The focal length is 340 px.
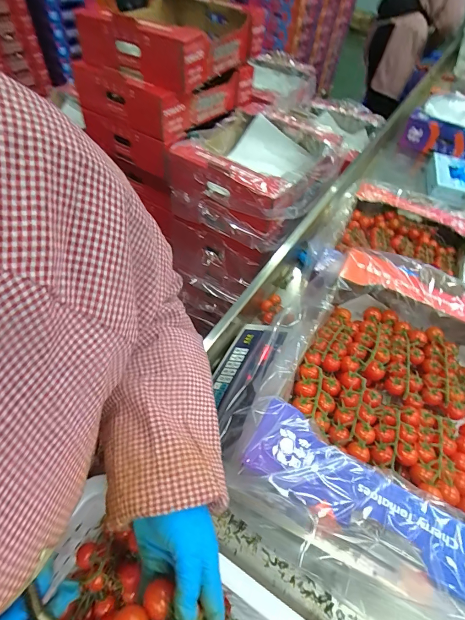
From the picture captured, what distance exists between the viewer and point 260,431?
1.214 ft

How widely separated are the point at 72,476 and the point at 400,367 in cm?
42.8

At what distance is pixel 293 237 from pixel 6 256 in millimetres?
698

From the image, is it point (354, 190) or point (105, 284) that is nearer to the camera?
point (105, 284)

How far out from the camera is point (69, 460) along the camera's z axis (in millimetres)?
230

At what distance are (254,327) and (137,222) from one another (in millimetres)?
424

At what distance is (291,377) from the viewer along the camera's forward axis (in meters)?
0.439

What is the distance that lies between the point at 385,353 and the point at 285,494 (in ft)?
0.856

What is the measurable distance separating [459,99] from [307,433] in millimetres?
1691

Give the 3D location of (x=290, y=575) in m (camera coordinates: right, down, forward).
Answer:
(0.079, 0.363, 0.470)

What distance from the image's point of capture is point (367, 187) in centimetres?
92.3

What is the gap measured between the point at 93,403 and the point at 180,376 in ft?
0.335

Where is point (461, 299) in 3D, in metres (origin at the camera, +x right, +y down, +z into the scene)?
(0.341, -0.015, 0.513)

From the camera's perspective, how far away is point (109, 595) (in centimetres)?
41.3

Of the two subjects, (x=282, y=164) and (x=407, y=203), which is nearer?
(x=407, y=203)

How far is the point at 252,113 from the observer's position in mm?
1027

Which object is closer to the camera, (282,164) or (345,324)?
(345,324)

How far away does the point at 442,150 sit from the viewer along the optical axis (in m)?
1.274

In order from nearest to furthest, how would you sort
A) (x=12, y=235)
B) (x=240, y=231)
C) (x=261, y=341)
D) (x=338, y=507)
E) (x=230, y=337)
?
(x=12, y=235) < (x=338, y=507) < (x=261, y=341) < (x=230, y=337) < (x=240, y=231)

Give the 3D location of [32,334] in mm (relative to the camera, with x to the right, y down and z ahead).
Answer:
(-111, 14, 191)

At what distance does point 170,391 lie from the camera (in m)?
0.319

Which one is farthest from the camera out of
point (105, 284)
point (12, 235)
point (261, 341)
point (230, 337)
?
point (230, 337)

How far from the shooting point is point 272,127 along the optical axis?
1.005 metres
